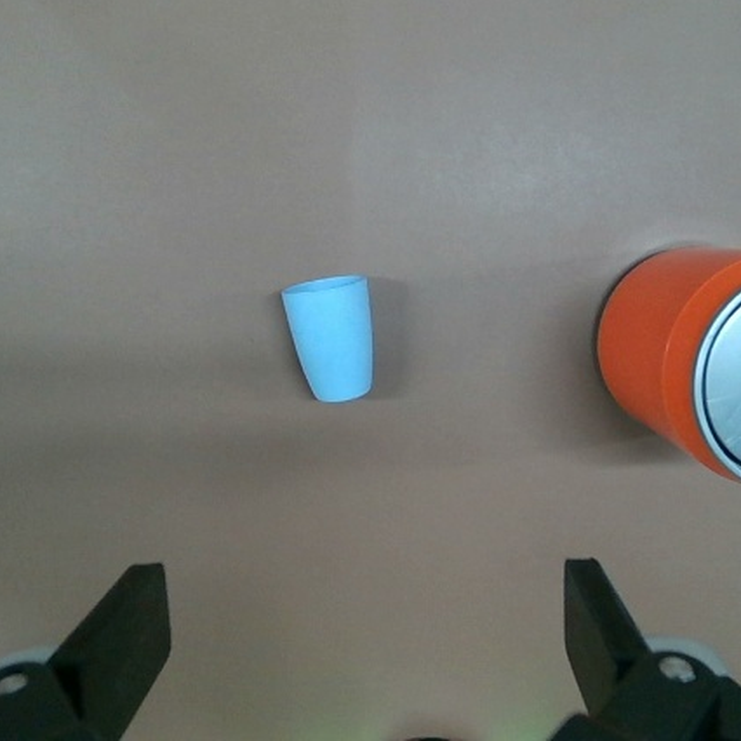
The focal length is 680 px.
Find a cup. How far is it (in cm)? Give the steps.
Location: (329, 341)
Endpoints: (294, 349), (375, 331)
Size in pixels = √((375 − 294)² + (349 − 331)²) = 83 px
Real size ≈ 7.6 cm
Distance = focal length × real size ÷ size in pixels = 680 × 7.6 ÷ 83 = 62.3 cm
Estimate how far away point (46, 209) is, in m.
0.635
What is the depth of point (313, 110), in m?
0.627
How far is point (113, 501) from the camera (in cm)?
67.7
